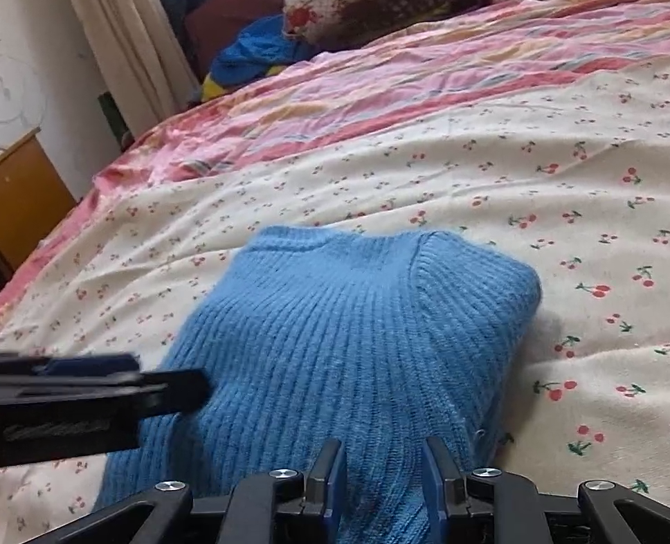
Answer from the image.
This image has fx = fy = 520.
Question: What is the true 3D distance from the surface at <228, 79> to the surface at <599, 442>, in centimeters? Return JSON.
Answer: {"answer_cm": 196.2}

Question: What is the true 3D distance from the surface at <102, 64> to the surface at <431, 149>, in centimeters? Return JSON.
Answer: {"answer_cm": 222.2}

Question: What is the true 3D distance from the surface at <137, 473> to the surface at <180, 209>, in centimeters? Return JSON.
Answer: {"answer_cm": 46.1}

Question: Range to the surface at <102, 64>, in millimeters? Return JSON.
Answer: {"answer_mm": 2115}

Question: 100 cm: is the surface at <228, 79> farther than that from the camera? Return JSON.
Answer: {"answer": true}

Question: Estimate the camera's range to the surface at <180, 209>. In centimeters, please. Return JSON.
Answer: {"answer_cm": 61.5}

